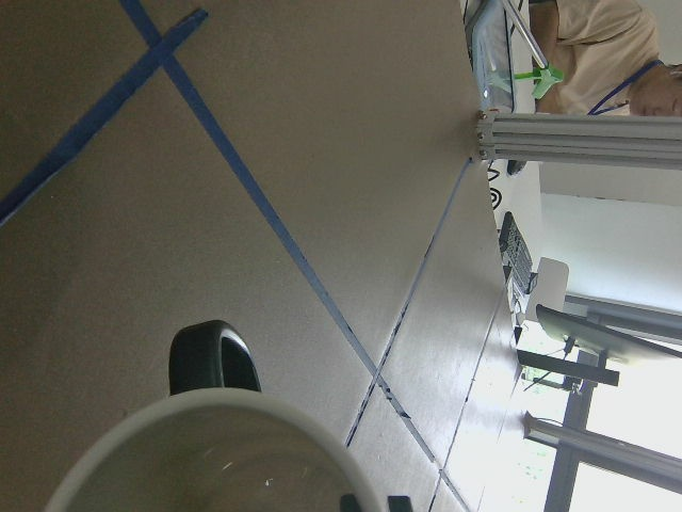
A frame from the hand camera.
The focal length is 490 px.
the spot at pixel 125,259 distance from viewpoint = 26.3 cm
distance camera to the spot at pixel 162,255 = 28.3 cm
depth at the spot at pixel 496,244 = 90.2 cm
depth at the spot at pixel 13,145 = 20.8 cm
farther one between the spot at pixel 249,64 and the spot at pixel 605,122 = the spot at pixel 605,122
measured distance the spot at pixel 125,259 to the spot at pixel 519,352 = 131.2 cm
